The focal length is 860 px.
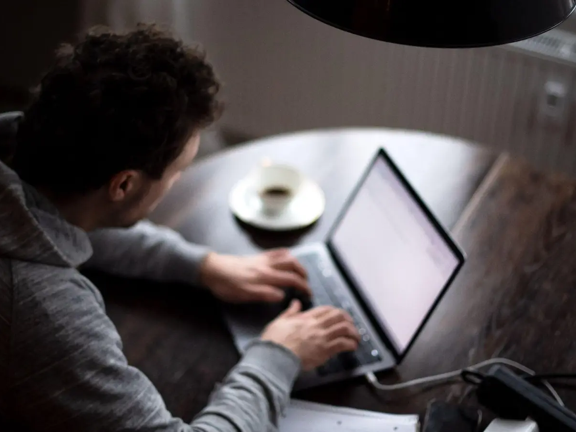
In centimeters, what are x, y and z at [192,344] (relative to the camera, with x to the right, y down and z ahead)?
(-14, 19, 127)

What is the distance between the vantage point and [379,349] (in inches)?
49.9

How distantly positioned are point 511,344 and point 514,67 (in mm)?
979

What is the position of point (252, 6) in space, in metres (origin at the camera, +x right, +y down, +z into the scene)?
(-0.10, -0.56, 2.30)

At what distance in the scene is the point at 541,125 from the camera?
212 centimetres

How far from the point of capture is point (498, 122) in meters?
2.16

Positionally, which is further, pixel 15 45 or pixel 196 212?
pixel 15 45

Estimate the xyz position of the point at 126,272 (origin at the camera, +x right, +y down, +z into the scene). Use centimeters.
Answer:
(-26, 9, 138)

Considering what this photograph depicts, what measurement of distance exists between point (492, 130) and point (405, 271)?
1.02 m

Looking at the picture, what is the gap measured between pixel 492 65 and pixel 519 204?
65 cm

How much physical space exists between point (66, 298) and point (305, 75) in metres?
1.43

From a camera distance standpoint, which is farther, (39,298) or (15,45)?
(15,45)

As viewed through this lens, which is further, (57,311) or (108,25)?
(108,25)

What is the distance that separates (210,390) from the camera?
1202 mm

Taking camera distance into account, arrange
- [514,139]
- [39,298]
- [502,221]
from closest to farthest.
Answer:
[39,298] < [502,221] < [514,139]

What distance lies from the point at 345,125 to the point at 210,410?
1.41 meters

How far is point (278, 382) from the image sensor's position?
1162 mm

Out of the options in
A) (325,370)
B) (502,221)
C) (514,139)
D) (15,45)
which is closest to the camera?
(325,370)

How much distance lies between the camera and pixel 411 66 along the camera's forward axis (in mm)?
2163

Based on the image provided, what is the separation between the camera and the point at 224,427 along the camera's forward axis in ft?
3.60

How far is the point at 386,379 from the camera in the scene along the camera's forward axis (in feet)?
4.02

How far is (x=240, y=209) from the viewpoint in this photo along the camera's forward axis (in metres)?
1.51

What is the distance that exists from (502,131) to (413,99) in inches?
9.5
